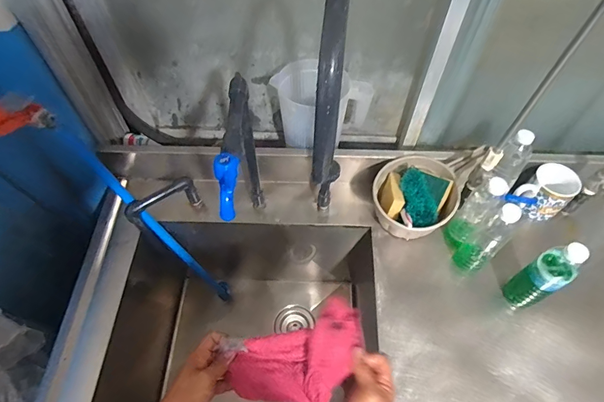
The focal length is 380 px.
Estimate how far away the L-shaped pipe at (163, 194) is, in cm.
81.3
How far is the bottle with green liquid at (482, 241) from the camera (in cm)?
73.3
